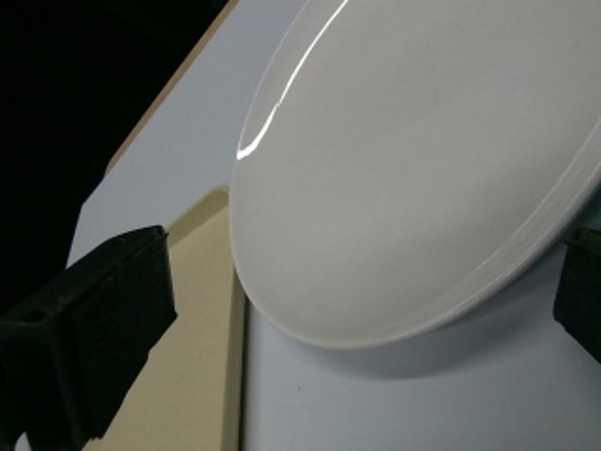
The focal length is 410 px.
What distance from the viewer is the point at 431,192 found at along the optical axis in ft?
0.462

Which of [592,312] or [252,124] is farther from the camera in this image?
[252,124]

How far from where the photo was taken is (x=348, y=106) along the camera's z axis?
19.7cm

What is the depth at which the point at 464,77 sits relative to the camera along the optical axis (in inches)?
5.71

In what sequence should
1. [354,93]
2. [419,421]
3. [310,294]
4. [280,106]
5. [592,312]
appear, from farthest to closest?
[280,106], [354,93], [310,294], [419,421], [592,312]

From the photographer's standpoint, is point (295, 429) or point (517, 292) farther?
point (295, 429)

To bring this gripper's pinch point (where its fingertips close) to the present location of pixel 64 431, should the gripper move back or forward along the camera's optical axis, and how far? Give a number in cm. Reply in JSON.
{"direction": "back", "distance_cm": 4.8}

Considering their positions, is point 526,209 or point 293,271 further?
point 293,271

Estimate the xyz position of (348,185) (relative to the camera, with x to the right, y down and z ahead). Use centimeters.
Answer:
(2.1, -1.8, 18.0)

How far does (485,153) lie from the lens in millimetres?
128

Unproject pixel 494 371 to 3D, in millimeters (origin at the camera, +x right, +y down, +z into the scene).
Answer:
(55, 41, 112)

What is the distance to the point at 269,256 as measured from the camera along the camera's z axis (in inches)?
7.84

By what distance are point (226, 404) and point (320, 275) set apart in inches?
3.12

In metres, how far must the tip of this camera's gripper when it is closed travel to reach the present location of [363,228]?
0.052

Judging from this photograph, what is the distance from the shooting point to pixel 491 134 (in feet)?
0.423

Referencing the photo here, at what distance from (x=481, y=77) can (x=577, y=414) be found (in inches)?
4.23

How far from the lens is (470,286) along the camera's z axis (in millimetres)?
108

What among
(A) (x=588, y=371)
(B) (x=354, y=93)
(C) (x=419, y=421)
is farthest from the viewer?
(B) (x=354, y=93)

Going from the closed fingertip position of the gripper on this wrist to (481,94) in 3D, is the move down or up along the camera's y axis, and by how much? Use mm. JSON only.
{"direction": "up", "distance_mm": 52}

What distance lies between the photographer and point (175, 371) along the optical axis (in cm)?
26.4

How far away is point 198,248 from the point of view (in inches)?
11.43

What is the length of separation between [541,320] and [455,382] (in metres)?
0.032

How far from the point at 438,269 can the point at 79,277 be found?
98 millimetres

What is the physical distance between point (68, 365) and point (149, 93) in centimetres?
162.4

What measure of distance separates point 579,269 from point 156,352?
28.0 centimetres

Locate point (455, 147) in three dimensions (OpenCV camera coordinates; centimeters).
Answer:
(5.4, -2.7, 13.9)

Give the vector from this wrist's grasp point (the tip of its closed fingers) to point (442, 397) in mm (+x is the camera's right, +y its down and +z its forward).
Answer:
(27, 46, 10)
